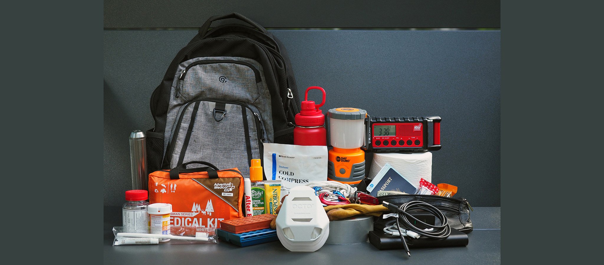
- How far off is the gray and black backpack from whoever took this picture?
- Its depth is about 4.6 feet.
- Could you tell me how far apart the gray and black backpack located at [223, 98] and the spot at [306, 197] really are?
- ~1.3 feet
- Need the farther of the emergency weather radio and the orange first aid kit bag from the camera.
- I'd go with the emergency weather radio.
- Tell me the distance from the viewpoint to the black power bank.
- I'd estimate 3.7 feet.
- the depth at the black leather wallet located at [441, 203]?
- The black leather wallet located at [441, 203] sits about 4.1 feet away.
